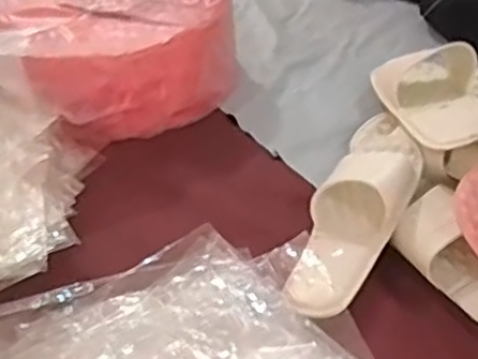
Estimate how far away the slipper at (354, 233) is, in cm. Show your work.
Opposite edges: (400, 127), (300, 312)
Actual span parallel to the image plane ≈ 22.0 cm
Apparent span = √((400 − 300)² + (312 − 127)²) = 210 px
Focal length ≈ 700 px
Depth = focal length × actual span ÷ apparent span = 700 × 22.0 ÷ 210 = 73.3 cm
